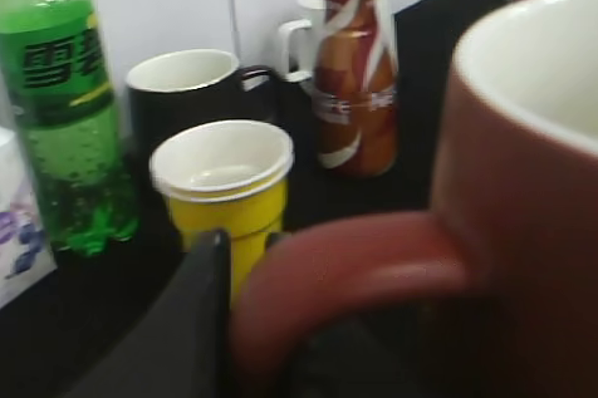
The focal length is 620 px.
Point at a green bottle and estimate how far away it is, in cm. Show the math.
Position in the image: (55, 83)
Endpoints: (0, 67), (101, 41)
Size in pixels = √((101 − 0)² + (67 − 41)²) = 104 px
True size ≈ 5.7 cm
Distance from the camera = focal length × true size ÷ size in pixels = 620 × 5.7 ÷ 104 = 34.0 cm
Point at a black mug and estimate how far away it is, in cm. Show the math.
Position in the image: (187, 93)
Endpoints: (131, 119), (239, 76)
Size in pixels = √((239 − 131)² + (119 − 76)²) = 116 px
True size ≈ 8.1 cm
Distance from the camera = focal length × true size ÷ size in pixels = 620 × 8.1 ÷ 116 = 43.3 cm
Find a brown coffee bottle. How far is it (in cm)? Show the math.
Position in the image: (353, 69)
Endpoints: (314, 57), (396, 57)
Size in pixels = 396 − 314 = 82 px
True size ≈ 5.7 cm
Distance from the camera = focal length × true size ÷ size in pixels = 620 × 5.7 ÷ 82 = 43.1 cm
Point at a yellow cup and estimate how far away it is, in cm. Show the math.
Position in the image: (221, 188)
Endpoints: (178, 230), (286, 181)
Size in pixels = √((286 − 178)² + (230 − 181)²) = 119 px
True size ≈ 6.0 cm
Distance from the camera = focal length × true size ÷ size in pixels = 620 × 6.0 ÷ 119 = 31.3 cm
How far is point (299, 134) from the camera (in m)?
0.511
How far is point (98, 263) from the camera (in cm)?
37.5
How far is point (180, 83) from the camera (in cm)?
46.8
